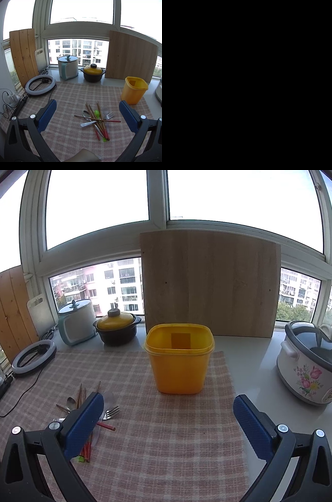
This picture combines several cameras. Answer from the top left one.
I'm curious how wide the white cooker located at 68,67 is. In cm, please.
about 16.0 centimeters
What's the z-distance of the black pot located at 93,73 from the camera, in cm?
about 55.5 centimeters
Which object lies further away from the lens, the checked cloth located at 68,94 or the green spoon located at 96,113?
the checked cloth
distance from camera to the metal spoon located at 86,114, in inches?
about 13.8 inches
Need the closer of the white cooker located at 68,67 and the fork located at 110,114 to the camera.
the fork
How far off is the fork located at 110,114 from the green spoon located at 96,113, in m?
about 0.073 meters
